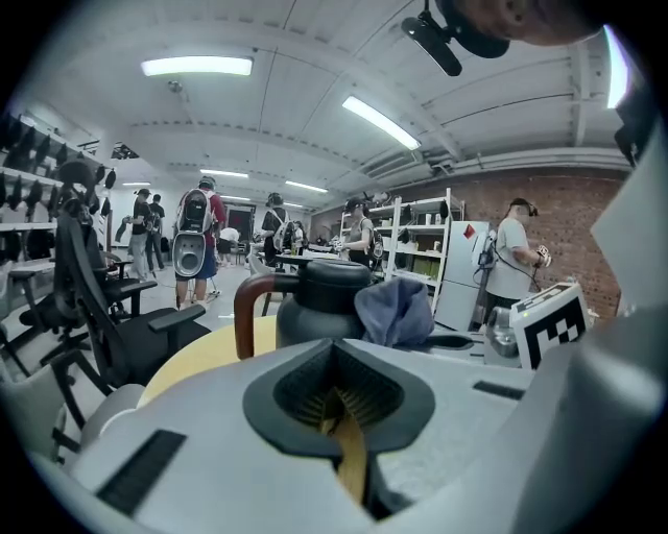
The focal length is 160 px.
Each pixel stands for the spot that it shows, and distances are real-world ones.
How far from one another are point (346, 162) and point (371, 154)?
0.57m

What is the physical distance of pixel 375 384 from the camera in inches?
2.90

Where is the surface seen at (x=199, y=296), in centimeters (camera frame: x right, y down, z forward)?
(-163.6, 42.4, 160.5)

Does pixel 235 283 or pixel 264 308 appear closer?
pixel 264 308

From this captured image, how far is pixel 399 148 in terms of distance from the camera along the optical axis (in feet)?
7.82

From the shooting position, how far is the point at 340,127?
214.4 cm

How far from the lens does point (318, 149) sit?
111.17 inches

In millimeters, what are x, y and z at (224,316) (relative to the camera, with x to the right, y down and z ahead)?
(-1333, 674, 1698)

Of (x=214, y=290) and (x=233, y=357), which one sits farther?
(x=214, y=290)

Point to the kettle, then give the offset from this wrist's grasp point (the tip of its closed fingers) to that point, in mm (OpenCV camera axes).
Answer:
(313, 308), offset (-27, -6, 50)

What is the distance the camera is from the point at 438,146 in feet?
6.76

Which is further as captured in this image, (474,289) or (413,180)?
(413,180)

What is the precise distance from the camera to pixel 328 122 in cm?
203.7

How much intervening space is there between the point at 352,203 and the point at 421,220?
1951mm

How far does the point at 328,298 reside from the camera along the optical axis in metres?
0.16

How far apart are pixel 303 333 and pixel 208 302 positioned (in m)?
2.54

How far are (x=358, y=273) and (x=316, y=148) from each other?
353.5 centimetres

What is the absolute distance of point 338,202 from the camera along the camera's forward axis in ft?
16.96
